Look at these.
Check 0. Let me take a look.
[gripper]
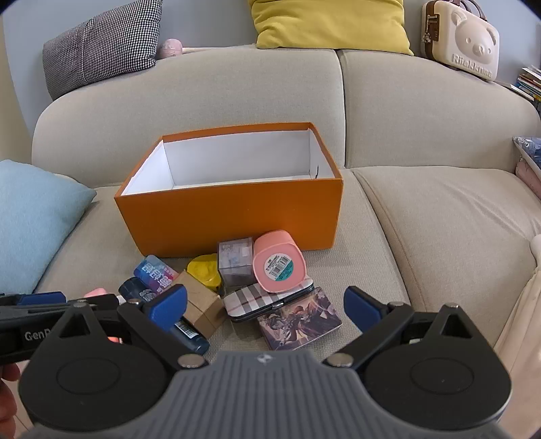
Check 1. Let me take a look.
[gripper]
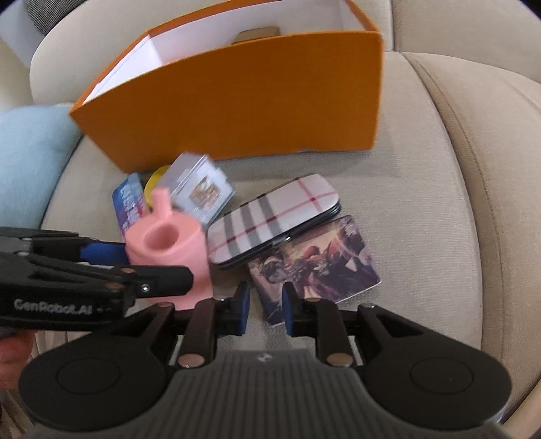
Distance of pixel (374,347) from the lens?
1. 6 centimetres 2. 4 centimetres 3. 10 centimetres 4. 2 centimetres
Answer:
1
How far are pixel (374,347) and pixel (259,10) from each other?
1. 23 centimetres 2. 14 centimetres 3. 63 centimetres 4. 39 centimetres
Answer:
4
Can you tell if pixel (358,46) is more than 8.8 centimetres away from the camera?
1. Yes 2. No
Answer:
1
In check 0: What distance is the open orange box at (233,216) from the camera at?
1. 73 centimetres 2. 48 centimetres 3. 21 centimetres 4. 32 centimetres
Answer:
4
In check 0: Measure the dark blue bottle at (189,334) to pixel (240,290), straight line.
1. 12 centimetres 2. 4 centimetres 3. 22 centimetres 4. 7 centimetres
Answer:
4
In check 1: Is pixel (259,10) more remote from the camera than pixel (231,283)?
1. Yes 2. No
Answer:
1
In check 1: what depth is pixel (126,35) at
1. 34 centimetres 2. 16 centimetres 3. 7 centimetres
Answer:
1
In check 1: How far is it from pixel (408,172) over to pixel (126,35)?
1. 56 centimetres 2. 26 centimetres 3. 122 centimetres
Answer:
1
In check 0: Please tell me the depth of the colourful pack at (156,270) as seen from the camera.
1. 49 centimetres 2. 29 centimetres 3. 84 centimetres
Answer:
2
